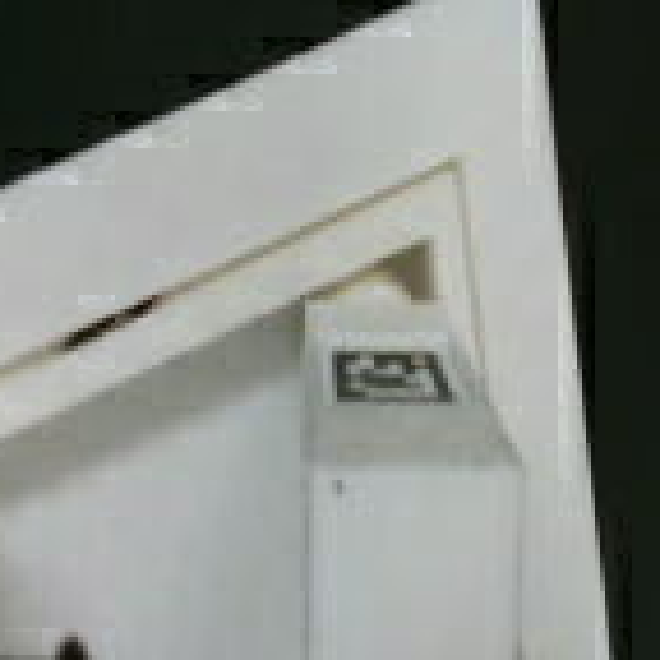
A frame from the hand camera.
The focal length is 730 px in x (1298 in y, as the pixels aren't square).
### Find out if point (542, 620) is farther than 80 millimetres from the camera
yes

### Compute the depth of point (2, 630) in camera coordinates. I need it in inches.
It's about 8 inches away.

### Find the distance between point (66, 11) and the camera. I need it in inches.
Estimated at 7 inches.

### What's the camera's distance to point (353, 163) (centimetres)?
Somewhere near 16 centimetres.

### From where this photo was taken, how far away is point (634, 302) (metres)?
Roughly 0.19 metres from the viewpoint.

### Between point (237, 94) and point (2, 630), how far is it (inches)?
The distance is about 4 inches.

